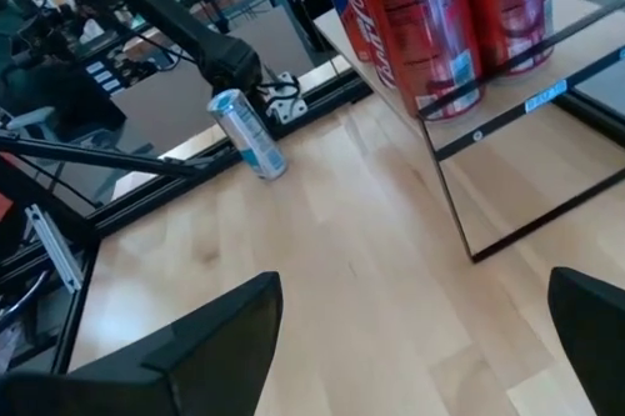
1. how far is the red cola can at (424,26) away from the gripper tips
About 208 mm from the red cola can at (424,26).
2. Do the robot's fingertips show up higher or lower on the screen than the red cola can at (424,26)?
In the photo, the robot's fingertips appear lower than the red cola can at (424,26).
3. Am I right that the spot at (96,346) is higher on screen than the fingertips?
No.
